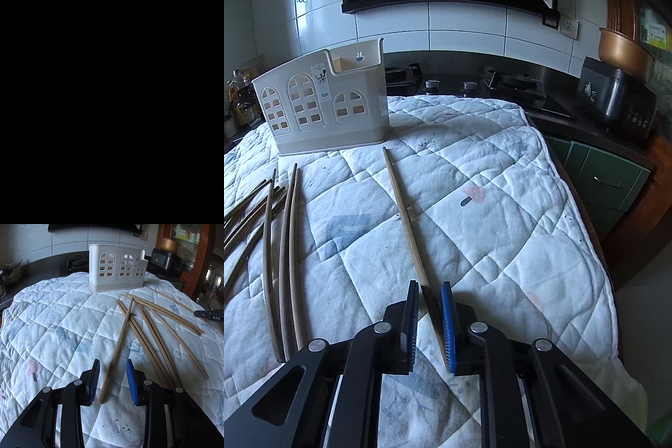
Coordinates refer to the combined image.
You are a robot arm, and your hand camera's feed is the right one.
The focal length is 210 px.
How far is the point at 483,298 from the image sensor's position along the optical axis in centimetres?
12.9

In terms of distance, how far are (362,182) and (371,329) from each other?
0.164m

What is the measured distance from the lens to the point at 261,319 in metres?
0.099

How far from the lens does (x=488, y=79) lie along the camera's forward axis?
1.970 feet

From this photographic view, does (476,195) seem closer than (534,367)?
No

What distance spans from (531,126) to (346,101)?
0.307 meters

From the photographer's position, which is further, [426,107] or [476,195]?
[426,107]

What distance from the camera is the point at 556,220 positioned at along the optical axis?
0.178 meters

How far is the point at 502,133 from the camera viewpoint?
28.6cm

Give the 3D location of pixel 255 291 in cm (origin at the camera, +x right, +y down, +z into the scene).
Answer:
(-15.5, 5.3, 11.2)

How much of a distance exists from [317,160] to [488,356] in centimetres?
28.2

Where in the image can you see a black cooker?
[613, 100]

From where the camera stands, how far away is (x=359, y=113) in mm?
220

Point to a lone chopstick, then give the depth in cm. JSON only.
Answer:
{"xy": [403, 213], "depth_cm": 17.1}

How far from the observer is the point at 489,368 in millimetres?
57

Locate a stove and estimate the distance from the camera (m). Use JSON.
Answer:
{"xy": [513, 86], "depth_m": 0.576}

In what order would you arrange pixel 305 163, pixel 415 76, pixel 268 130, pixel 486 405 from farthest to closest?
pixel 415 76, pixel 268 130, pixel 305 163, pixel 486 405

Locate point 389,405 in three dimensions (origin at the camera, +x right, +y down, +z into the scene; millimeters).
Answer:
(-29, 99, 81)

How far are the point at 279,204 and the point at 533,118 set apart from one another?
0.535 m

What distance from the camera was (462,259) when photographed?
149 mm
